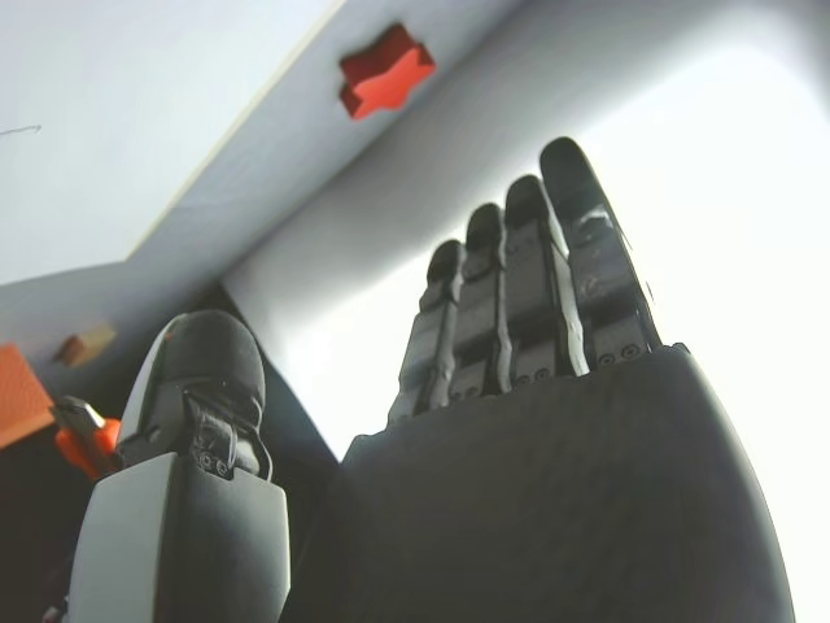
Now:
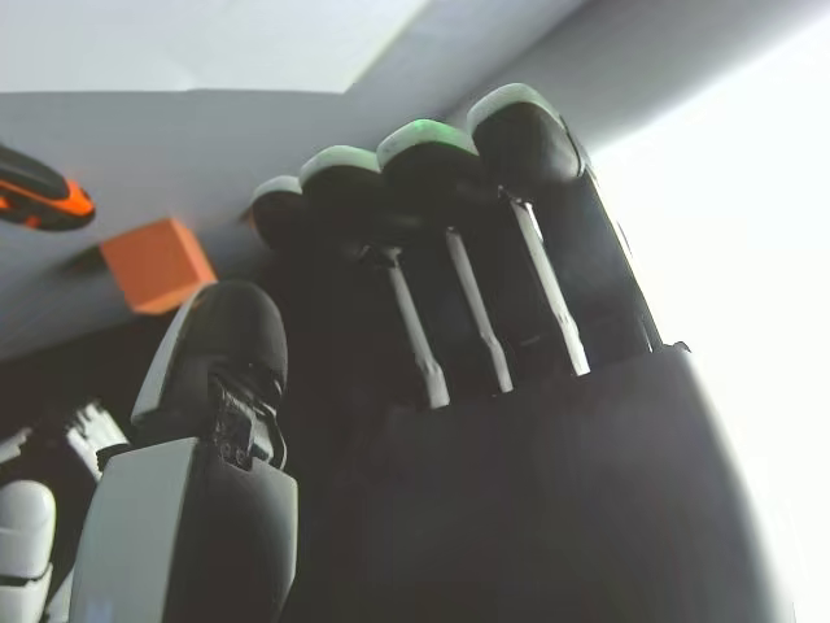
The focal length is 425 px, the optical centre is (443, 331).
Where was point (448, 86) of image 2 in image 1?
[249, 223]
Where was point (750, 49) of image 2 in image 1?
[488, 189]
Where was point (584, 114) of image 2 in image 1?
[377, 239]
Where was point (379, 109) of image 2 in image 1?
[178, 253]
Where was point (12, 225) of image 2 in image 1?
out of view
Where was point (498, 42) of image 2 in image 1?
[285, 190]
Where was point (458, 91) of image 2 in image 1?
[264, 224]
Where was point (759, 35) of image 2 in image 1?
[492, 179]
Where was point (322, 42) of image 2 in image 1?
[80, 235]
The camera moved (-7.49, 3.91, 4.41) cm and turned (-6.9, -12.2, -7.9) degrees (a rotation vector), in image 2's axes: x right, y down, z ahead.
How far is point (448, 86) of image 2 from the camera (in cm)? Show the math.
Match in image 1: (249, 223)
Lens distortion: small
Corrected for the turn = (249, 223) rotated by (6.9, 12.2, 7.9) degrees = (364, 157)
Shift in x = 364 - 448 = -84 px
Pixels from centre = 364 - 443 = -79 px
Depth = (focal length × move right - pixels from centre × move ahead) / shift = (425 × (-7.49) - (-79) × 4.41) / (-84) = (-3183.25 - (-348.39)) / (-84) = -2834.86 / (-84) = 33.7 cm
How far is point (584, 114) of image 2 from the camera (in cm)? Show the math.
Match in image 1: (377, 239)
Lens distortion: small
Corrected for the turn = (377, 239) rotated by (6.9, 12.2, 7.9) degrees = (484, 182)
Shift in x = 484 - 584 = -100 px
Pixels from centre = 484 - 443 = 41 px
Depth = (focal length × move right - pixels from centre × move ahead) / shift = (425 × (-7.49) - 41 × 4.41) / (-100) = (-3183.25 - 180.81) / (-100) = -3364.06 / (-100) = 33.6 cm
